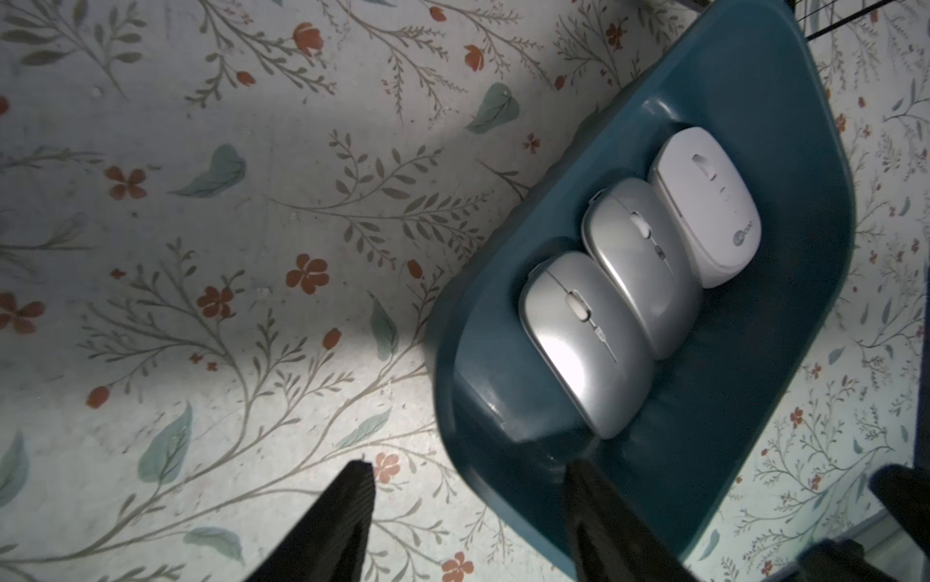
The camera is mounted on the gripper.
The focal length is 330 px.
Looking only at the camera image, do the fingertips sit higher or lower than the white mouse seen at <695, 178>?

In the camera image, the fingertips appear lower than the white mouse seen at <695, 178>.

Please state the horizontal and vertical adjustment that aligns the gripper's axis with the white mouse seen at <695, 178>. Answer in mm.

The alignment correction needed for the white mouse seen at <695, 178> in the gripper's own frame is 135 mm to the right and 57 mm up.

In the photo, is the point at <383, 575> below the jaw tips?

Yes.

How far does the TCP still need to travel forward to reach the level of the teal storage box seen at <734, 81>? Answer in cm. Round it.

Close to 15 cm.

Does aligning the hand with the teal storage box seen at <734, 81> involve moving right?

yes

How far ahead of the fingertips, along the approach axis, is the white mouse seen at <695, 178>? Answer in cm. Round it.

The white mouse seen at <695, 178> is 13 cm ahead.

